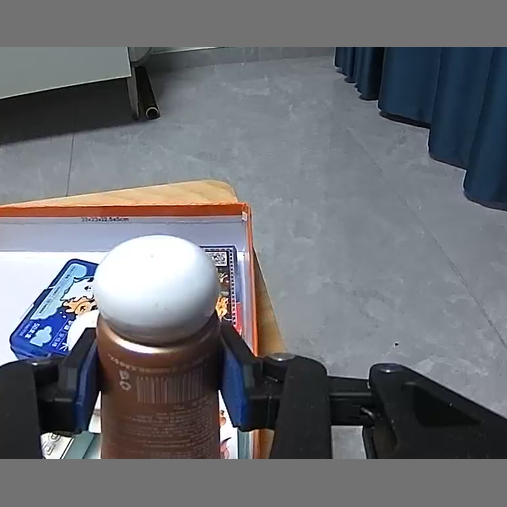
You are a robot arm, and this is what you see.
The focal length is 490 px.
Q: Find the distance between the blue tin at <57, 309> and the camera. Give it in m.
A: 0.31
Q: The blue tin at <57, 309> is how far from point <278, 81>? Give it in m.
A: 1.48
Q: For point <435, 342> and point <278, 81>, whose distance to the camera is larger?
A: point <278, 81>
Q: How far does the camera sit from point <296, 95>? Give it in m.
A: 1.56
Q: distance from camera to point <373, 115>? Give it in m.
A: 1.47
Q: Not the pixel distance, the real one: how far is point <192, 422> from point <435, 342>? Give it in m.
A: 0.80
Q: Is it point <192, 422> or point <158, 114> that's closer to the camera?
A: point <192, 422>
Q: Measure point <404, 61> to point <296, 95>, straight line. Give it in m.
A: 0.39
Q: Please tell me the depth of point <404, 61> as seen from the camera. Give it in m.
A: 1.32
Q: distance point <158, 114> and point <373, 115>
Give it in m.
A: 0.67
